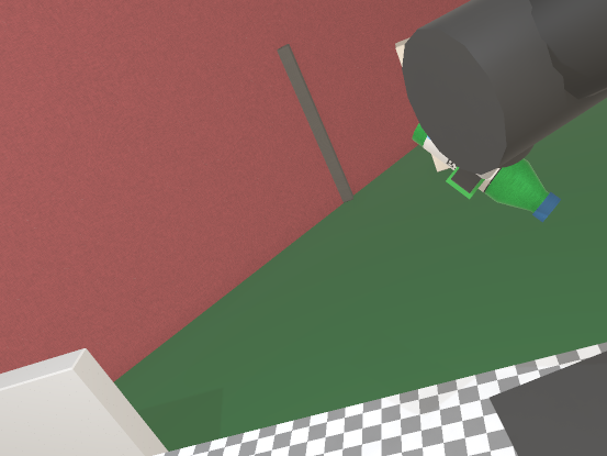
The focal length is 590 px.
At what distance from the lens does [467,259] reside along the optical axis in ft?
7.734

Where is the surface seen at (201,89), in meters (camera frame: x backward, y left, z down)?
(-2.755, 0.452, -0.623)

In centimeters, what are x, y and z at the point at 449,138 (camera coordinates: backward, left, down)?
(-36.9, -9.2, -5.6)

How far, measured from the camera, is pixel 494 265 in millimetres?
2249

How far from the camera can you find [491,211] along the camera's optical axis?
2.592 meters

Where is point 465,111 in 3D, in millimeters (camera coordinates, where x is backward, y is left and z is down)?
(-337, -94, -67)

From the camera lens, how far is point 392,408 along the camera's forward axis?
599 millimetres

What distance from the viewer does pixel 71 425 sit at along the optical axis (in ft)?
5.124

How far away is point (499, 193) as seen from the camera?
1.958ft

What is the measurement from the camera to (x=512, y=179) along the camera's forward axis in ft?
1.923

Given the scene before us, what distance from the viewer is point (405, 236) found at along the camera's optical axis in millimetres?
2716

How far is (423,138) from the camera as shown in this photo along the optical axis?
0.625 m
